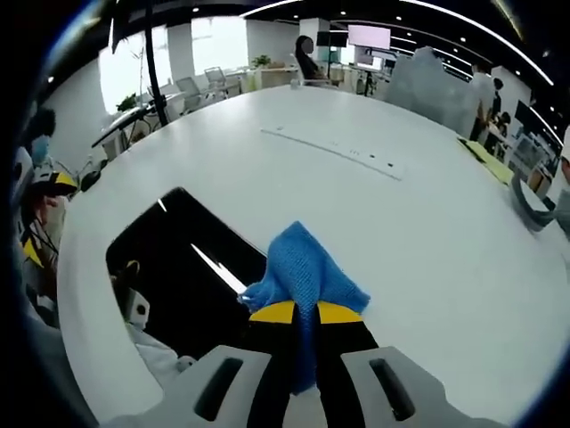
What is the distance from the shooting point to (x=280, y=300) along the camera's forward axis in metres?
0.11

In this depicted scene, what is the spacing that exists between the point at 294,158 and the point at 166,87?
4.21 m

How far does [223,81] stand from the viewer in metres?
3.02

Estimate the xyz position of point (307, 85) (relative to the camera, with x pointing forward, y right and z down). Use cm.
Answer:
(172.2, 13.7, -147.3)

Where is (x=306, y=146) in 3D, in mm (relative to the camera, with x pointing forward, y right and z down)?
(312, 20, -123)

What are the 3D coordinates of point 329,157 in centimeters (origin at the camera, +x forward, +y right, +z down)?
(28.8, 5.6, -9.6)

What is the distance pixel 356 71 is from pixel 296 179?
539.5 centimetres

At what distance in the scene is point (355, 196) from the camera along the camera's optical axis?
225 mm

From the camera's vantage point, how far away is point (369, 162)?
0.920 ft

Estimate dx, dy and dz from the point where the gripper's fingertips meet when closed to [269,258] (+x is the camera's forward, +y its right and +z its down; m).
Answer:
(0.003, -0.030, -0.026)

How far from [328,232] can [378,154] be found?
0.20 m

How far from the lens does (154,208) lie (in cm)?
21.2

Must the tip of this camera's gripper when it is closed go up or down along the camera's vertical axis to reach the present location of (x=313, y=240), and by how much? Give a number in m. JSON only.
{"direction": "up", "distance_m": 0.038}

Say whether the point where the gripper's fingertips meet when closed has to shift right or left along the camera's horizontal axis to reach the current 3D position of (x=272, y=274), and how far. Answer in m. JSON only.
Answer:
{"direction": "left", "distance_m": 0.027}

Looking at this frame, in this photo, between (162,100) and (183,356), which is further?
(162,100)

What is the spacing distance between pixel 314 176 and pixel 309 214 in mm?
72

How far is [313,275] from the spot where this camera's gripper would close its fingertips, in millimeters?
21

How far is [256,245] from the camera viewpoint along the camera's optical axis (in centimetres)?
17.7

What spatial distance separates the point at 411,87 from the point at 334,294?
3.209ft

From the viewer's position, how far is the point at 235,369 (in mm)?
50

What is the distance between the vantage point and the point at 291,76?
11.187 ft

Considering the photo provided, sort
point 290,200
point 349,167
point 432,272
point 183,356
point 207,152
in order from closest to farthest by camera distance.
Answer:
point 183,356 < point 432,272 < point 290,200 < point 349,167 < point 207,152

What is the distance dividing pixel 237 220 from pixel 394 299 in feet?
0.58

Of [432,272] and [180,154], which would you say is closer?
[432,272]

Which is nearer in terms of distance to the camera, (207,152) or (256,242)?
(256,242)

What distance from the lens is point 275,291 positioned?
0.382ft

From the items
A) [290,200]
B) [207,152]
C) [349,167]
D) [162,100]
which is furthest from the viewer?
[162,100]
